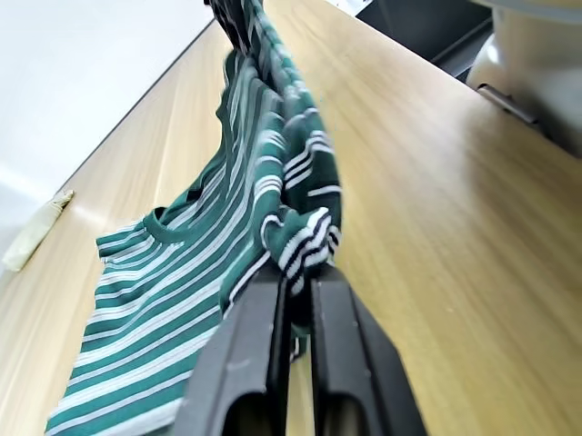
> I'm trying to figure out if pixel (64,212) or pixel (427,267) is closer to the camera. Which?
Pixel (427,267)
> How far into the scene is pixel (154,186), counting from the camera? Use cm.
Approximately 38.5 centimetres
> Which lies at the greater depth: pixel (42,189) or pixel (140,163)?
Pixel (42,189)
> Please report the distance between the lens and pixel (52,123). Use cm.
Approximately 74.4 centimetres
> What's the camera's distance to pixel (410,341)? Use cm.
Approximately 12.2 centimetres
